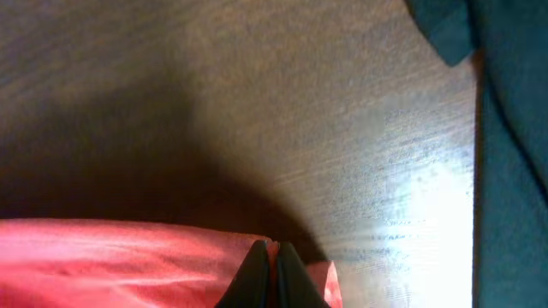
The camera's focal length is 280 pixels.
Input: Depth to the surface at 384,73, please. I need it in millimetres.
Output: I'd say 147 mm.
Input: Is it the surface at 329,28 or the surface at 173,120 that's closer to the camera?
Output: That's the surface at 329,28.
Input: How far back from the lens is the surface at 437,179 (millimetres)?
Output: 162 mm, roughly.
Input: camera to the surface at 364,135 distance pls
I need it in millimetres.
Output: It's 158 mm away.
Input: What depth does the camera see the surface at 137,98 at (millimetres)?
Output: Approximately 163 mm.
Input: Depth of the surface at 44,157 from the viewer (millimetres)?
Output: That's 180 mm.
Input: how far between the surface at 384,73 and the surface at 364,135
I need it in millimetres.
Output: It comes to 35 mm.
